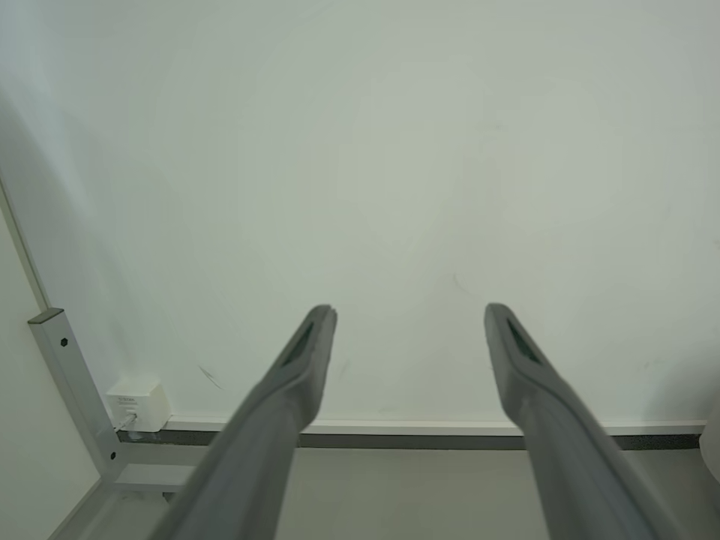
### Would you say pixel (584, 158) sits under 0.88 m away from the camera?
yes

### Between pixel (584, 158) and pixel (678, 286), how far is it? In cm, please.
27.5

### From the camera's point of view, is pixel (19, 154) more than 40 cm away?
yes

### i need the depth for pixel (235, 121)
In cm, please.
55.1

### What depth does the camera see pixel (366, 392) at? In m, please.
0.682

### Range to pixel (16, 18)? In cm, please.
54.7

